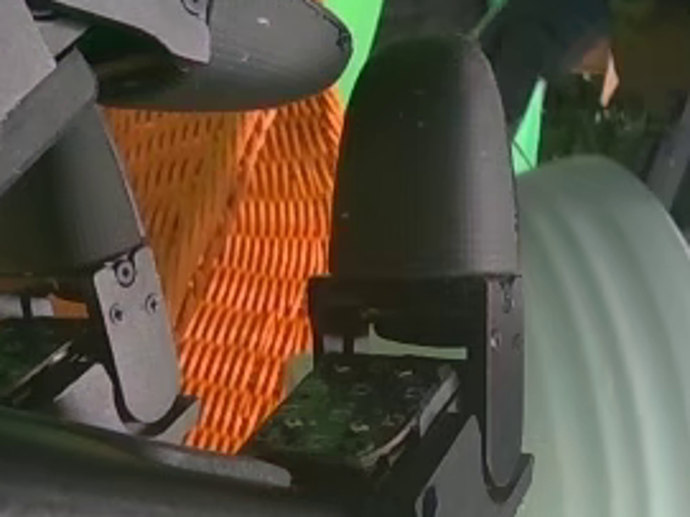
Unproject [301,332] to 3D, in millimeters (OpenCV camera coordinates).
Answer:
(-21, 37, 498)

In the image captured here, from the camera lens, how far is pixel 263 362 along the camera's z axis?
1.592 feet

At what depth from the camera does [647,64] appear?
0.327 m

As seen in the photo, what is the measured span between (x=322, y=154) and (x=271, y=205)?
0.038 meters

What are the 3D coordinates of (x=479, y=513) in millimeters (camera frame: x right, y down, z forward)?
(20, 37, 143)

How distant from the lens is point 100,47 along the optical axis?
0.122 m

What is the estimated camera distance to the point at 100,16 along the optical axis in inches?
4.44

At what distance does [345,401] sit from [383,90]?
0.158 ft

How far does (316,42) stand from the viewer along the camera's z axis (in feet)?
0.486

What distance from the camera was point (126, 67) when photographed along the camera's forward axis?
0.419 ft

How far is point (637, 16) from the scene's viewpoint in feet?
1.057

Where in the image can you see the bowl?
[642, 497]

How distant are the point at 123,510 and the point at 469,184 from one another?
0.261ft

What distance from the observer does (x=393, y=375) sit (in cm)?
14.4

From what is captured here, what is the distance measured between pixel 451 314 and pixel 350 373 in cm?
1.7
